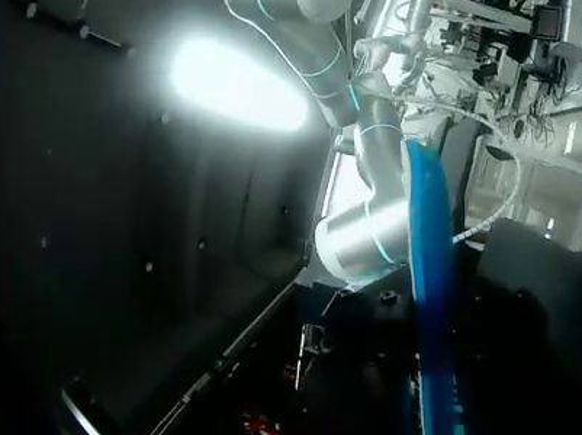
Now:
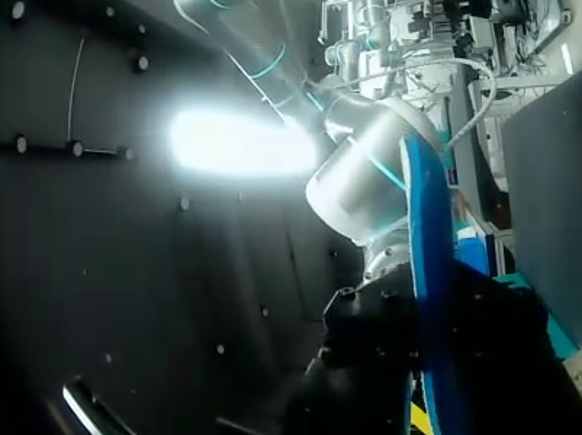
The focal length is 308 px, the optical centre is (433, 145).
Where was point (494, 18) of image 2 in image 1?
[526, 66]
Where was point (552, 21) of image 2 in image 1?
[579, 97]
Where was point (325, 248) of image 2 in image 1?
[279, 202]
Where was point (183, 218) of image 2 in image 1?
[159, 131]
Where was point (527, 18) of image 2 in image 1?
[557, 81]
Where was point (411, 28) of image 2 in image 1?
[443, 35]
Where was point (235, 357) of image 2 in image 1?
[161, 279]
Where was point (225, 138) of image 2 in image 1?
[227, 71]
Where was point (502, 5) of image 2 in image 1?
[539, 58]
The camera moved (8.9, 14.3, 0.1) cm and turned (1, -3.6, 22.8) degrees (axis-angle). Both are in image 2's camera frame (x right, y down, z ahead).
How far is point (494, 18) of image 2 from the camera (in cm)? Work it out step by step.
Match in image 1: (526, 66)
Lens distortion: too large to triangulate
Depth by eye ≈ 213.5 cm
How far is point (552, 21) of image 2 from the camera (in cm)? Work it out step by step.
Match in image 1: (579, 97)
Lens distortion: too large to triangulate
Depth by eye ≈ 161.3 cm
